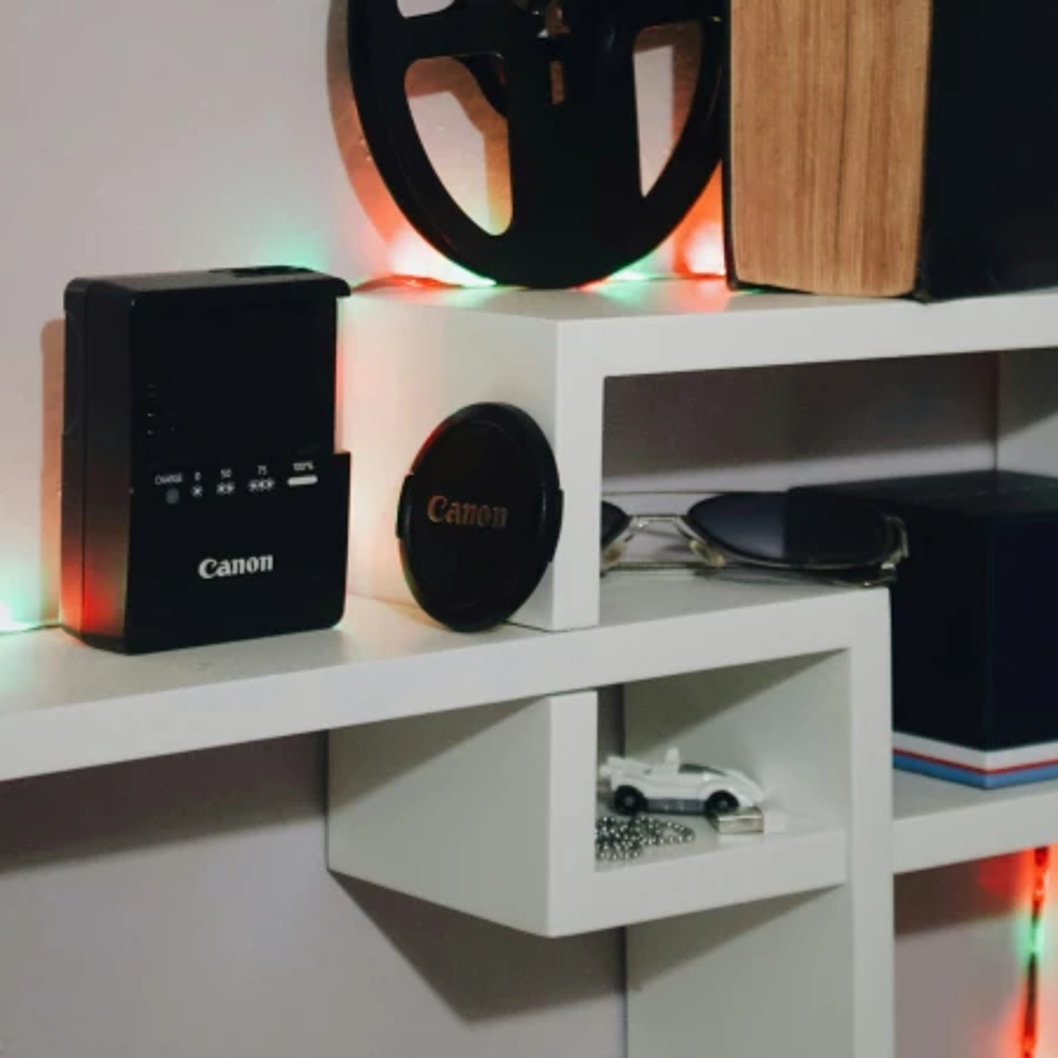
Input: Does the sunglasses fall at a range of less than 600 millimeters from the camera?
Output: no
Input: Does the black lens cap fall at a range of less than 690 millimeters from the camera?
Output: no
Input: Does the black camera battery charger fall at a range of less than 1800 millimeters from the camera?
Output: yes
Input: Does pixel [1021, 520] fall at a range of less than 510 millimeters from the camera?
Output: no
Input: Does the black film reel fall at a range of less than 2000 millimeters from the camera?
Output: yes
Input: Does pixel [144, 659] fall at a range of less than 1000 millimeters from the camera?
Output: yes
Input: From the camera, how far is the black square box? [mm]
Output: 1004 millimeters
